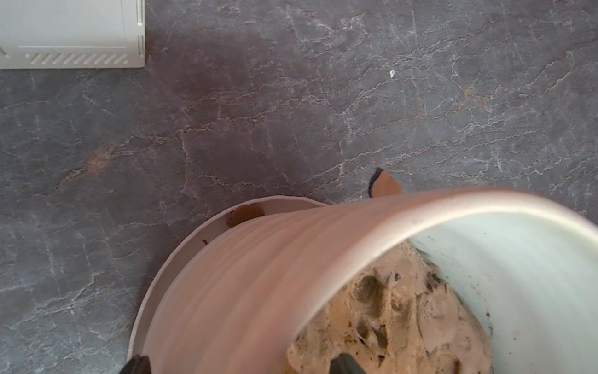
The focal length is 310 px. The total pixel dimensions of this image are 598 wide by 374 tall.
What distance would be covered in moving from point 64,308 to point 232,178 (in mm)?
142

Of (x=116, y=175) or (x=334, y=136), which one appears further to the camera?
(x=334, y=136)

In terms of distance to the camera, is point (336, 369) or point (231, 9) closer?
point (336, 369)

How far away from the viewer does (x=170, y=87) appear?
222 millimetres

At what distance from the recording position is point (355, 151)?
29.4 cm

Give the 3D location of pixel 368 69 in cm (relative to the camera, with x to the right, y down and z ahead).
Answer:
(6.2, -10.2, 31.0)

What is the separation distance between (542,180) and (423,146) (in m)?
0.170

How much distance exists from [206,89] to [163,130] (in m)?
0.047

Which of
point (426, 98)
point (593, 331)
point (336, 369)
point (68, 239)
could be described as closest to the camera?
point (336, 369)

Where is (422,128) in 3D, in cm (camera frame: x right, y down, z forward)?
(11.6, -5.3, 33.3)

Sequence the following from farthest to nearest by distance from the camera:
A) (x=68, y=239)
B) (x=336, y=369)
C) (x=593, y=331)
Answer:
(x=68, y=239)
(x=593, y=331)
(x=336, y=369)

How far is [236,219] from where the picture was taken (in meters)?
0.235

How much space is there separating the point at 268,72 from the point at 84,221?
0.178 metres

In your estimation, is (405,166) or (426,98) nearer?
(405,166)

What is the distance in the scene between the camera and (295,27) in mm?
278

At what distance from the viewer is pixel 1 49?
154mm

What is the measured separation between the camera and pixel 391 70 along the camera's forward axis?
12.71 inches

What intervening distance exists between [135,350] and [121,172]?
0.115 metres

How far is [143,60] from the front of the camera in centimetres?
20.4

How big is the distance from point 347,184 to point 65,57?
233mm

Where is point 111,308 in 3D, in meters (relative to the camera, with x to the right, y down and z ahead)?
(-0.127, 0.077, 0.189)

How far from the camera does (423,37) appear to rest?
13.61 inches

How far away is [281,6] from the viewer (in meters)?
0.273
